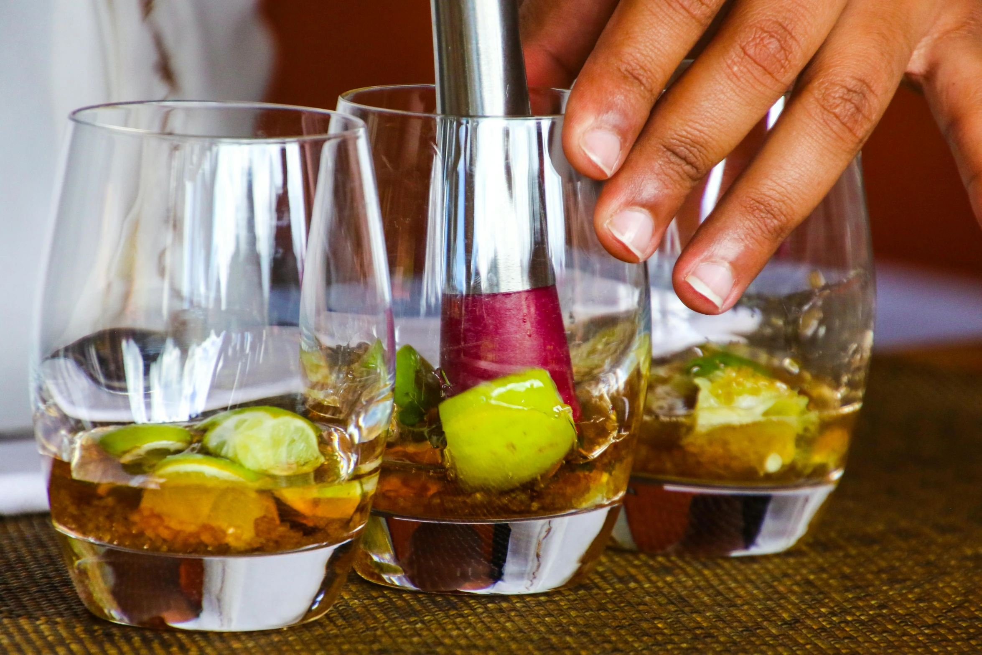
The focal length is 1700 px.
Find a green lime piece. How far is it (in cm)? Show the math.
Position in the image: (507, 431)
Opposite edges: (448, 456), (568, 406)
Size in the image = √((568 − 448)² + (456 − 406)²) = 130 px
Real size ≈ 2.8 cm
Distance = focal length × real size / size in the image = 1700 × 2.8 / 130 = 36.6 cm
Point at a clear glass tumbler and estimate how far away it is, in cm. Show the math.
Position in the image: (213, 361)
Opposite edges: (205, 628), (221, 106)
Size in the image = √((221 − 205)² + (628 − 106)²) = 522 px
Real size ≈ 10.7 cm
Distance = focal length × real size / size in the image = 1700 × 10.7 / 522 = 34.8 cm
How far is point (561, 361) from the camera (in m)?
0.38
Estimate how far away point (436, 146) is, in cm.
38.0
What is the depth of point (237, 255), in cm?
34.3
